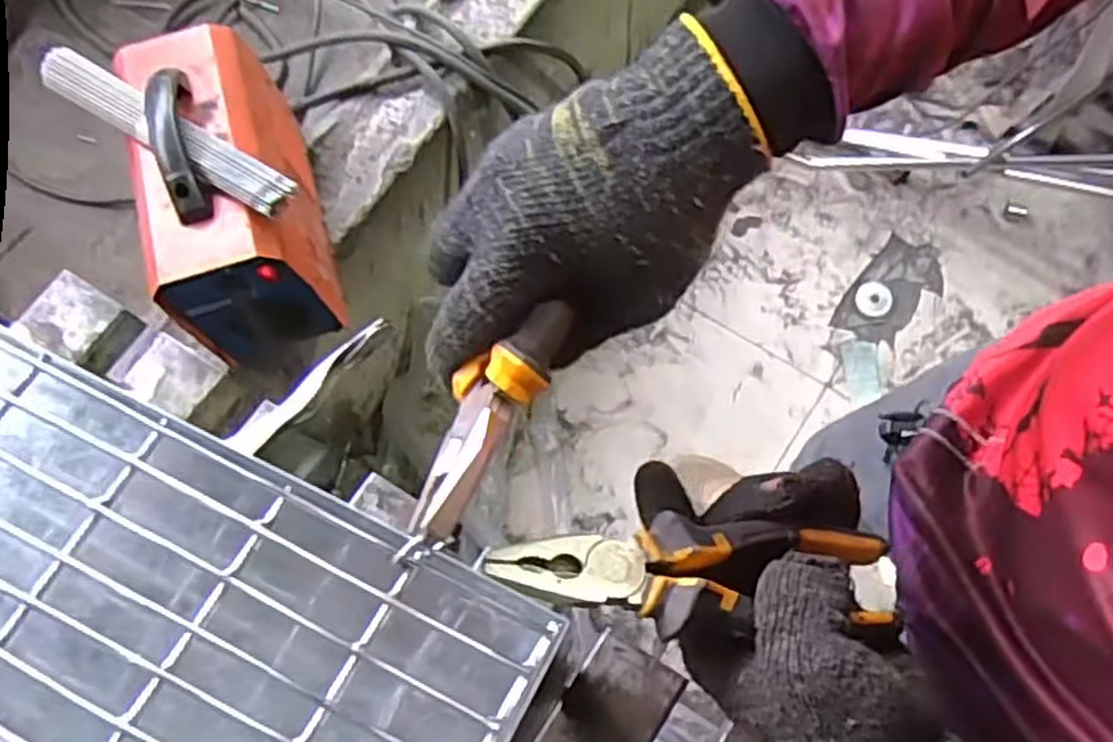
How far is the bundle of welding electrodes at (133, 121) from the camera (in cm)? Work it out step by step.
Edge pixels: (40, 59), (284, 205)
Real size ≈ 28.5 cm
Apparent size = sqrt((284 - 40)^2 + (205 - 59)^2) = 284 px
Focal length ≈ 830 px
Depth = focal length * real size / apparent size = 830 * 28.5 / 284 = 83.3 cm
